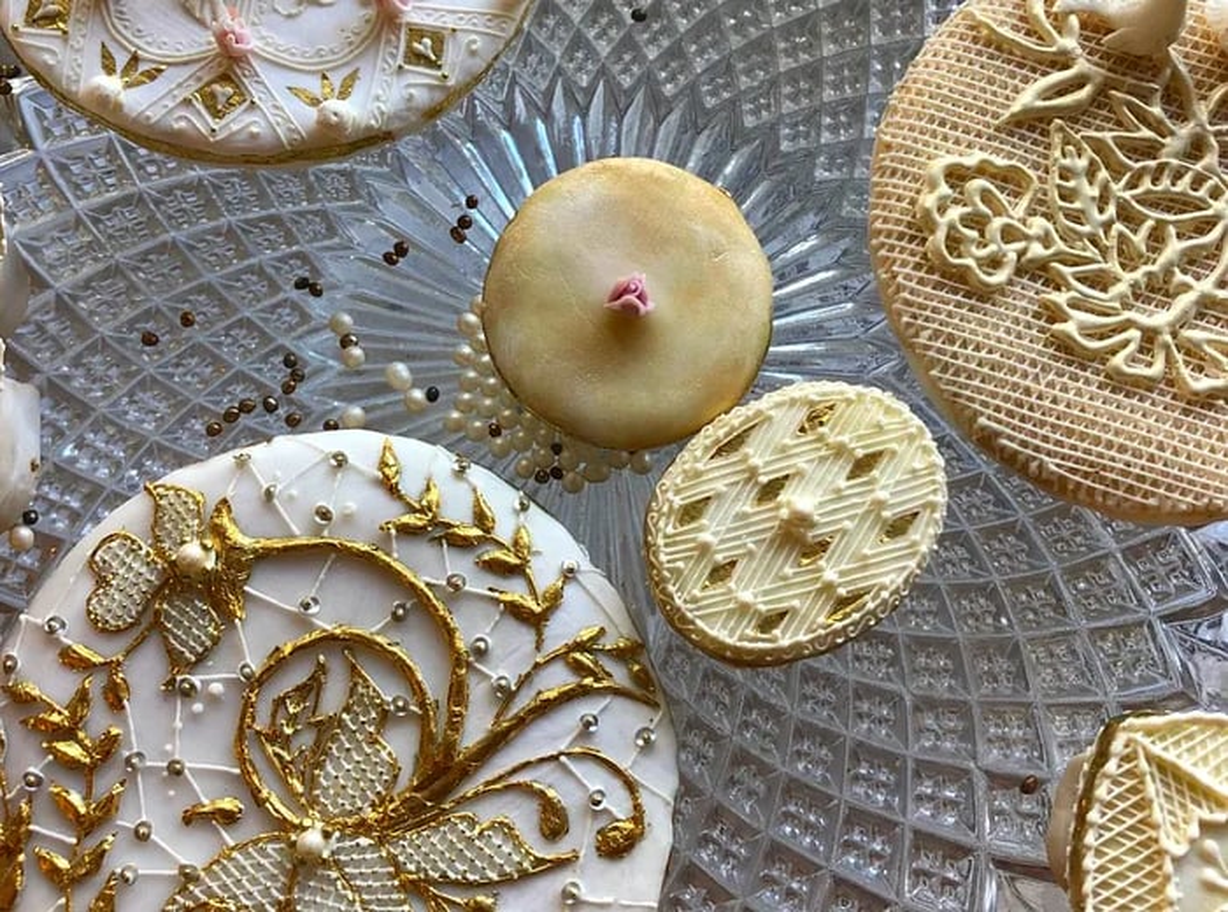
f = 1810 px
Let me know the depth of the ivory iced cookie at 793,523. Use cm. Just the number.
27.9
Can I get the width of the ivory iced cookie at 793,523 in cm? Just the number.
4.0
